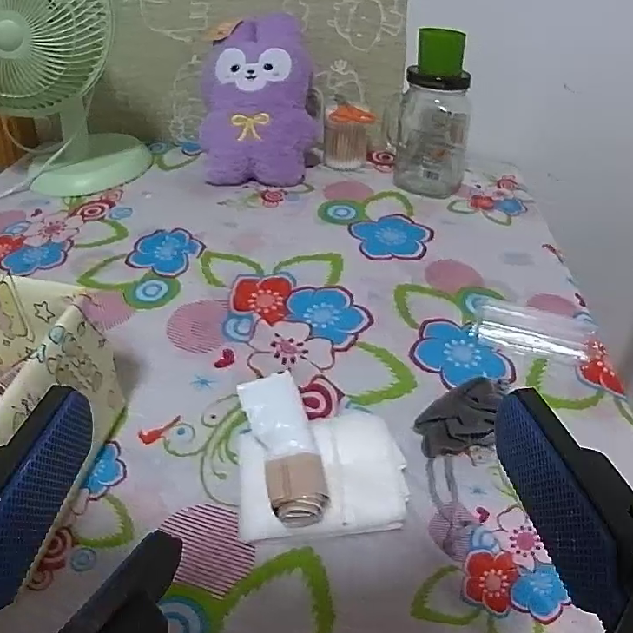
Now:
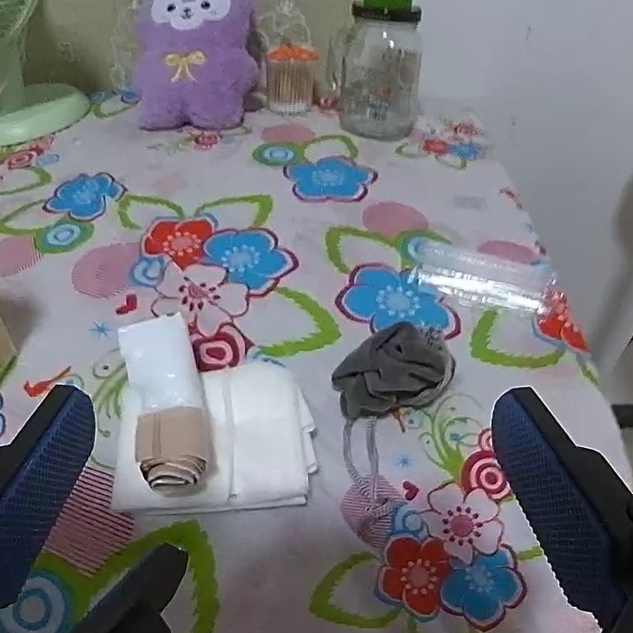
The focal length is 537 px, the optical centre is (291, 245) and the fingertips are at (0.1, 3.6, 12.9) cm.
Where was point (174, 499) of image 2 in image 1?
[295, 529]
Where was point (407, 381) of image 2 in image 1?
[482, 425]
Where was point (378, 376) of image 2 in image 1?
[458, 422]
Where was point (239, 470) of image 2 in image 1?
[349, 503]
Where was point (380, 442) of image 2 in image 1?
[457, 475]
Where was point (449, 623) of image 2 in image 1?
[518, 618]
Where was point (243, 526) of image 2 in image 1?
[350, 549]
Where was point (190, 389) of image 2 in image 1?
[307, 438]
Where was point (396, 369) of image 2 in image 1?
[474, 416]
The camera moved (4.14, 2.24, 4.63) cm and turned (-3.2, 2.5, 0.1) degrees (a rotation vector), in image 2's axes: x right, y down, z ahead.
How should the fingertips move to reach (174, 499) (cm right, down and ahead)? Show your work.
Same point in image 1: (295, 529)
Lens distortion: too large to triangulate
Depth ~ 20.7 cm
Right of the camera ~ -5.0 cm
Down from the camera ~ 10.8 cm
From the fingertips = (right, down, depth) - fingertips = (-5.0, 10.8, 20.7) - (0.1, 3.6, 12.9) = (-5.1, 7.2, 7.8) cm
Is that point where the fingertips would close? no
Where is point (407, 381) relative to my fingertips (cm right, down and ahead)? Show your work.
Same point in image 1: (482, 425)
Lens distortion: too large to triangulate
Depth ~ 23.9 cm
Right of the camera ~ 5.4 cm
Down from the camera ~ 6.3 cm
From the fingertips = (right, down, depth) - fingertips = (5.4, 6.3, 23.9) - (0.1, 3.6, 12.9) = (5.3, 2.7, 11.0) cm
Is that point where the fingertips would close? no
